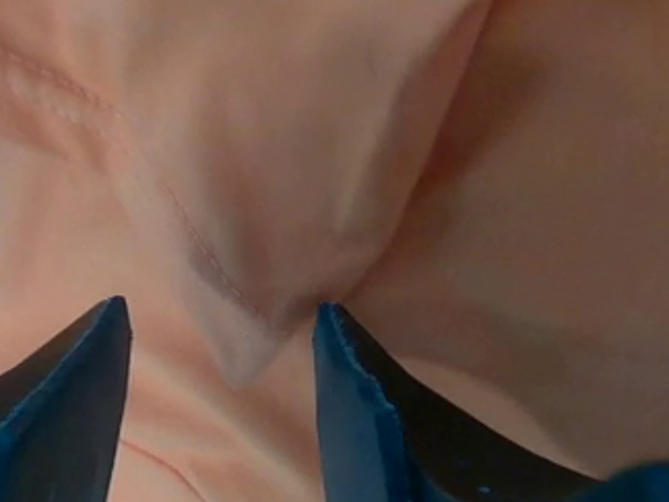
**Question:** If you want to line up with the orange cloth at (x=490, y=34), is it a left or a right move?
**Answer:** Right

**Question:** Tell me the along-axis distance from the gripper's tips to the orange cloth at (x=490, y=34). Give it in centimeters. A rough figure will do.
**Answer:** 2 centimeters

